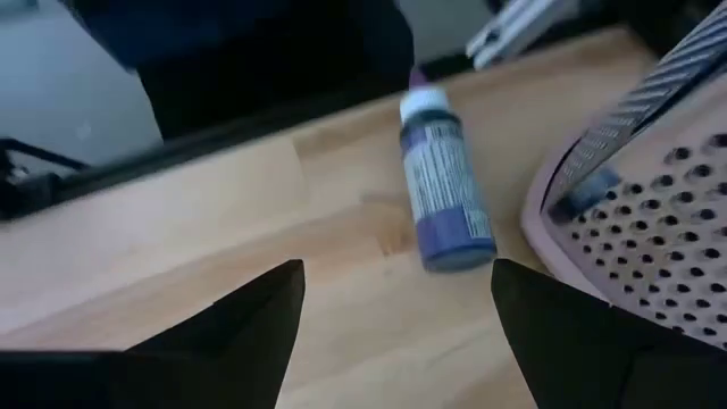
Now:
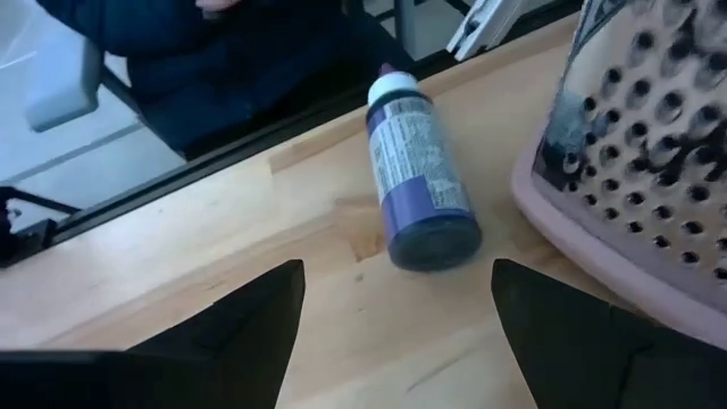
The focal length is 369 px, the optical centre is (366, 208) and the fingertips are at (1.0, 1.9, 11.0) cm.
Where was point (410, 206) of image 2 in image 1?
[450, 232]
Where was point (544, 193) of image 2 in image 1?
[550, 232]
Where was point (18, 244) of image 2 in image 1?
[21, 197]
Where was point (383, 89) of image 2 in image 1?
[419, 104]
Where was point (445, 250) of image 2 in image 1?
[468, 262]
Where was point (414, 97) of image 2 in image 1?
[450, 120]
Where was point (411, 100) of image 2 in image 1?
[449, 125]
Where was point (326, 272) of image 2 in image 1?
[353, 263]
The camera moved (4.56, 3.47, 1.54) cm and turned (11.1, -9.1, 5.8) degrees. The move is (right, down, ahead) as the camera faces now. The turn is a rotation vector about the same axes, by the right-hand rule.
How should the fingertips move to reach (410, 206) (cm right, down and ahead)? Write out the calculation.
Match in image 1: (450, 232)
Lens distortion: small
Without the rotation = (450, 232) rotated by (-11.1, 9.1, -5.8) degrees = (524, 296)
Shift in x = 524 − 410 = 114 px
Pixels from centre = 524 − 366 = 158 px
Depth = (focal length × move right − pixels from centre × move ahead) ÷ shift = (369 × 4.56 − 158 × 1.54) ÷ 114 = (1682.64 − 243.32) ÷ 114 = 1439.32 ÷ 114 = 12.6 cm
Right of the camera = (x − centre x) × depth ÷ focal length = (410 − 366) × 12.6 ÷ 369 = 1.5 cm
Down from the camera = (y − centre y) × depth ÷ focal length = (206 − 208) × 12.6 ÷ 369 = -0.1 cm
From the fingertips = (right, down, depth) − fingertips = (1.5, -0.1, 12.6) − (1.0, 1.9, 11.0) = (0.5, -2.0, 1.6) cm
Between the fingers? no
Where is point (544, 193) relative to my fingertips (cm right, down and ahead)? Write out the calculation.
Match in image 1: (550, 232)
Lens distortion: small
Without the rotation = (550, 232) rotated by (-11.1, 9.1, -5.8) degrees = (643, 287)
Shift in x = 643 − 544 = 99 px
Pixels from centre = 643 − 366 = 277 px
Depth = (focal length × move right − pixels from centre × move ahead) ÷ shift = (369 × 4.56 − 277 × 1.54) ÷ 99 = (1682.64 − 426.58) ÷ 99 = 1256.06 ÷ 99 = 12.7 cm
Right of the camera = (x − centre x) × depth ÷ focal length = (544 − 366) × 12.7 ÷ 369 = 6.1 cm
Down from the camera = (y − centre y) × depth ÷ focal length = (193 − 208) × 12.7 ÷ 369 = -0.5 cm
From the fingertips = (right, down, depth) − fingertips = (6.1, -0.5, 12.7) − (1.0, 1.9, 11.0) = (5.1, -2.4, 1.7) cm
Between the fingers? no
